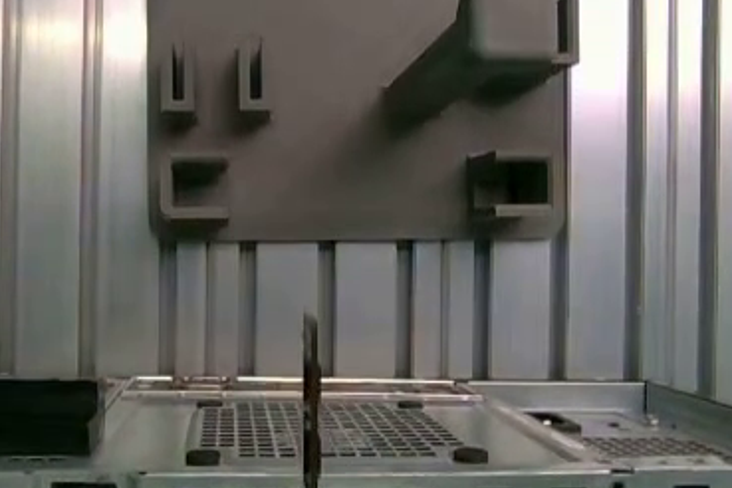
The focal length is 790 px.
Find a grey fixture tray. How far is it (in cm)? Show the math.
Location: (366, 14)
Edges: (149, 20), (575, 13)
Size in pixels = sqrt((575 - 149)**2 + (20 - 13)**2) = 426 px
True size ~ 20.1 cm
Distance from the camera = focal length * true size / size in pixels = 790 * 20.1 / 426 = 37.3 cm
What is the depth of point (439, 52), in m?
0.292
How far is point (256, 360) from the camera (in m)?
0.391
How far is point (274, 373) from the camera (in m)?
0.391
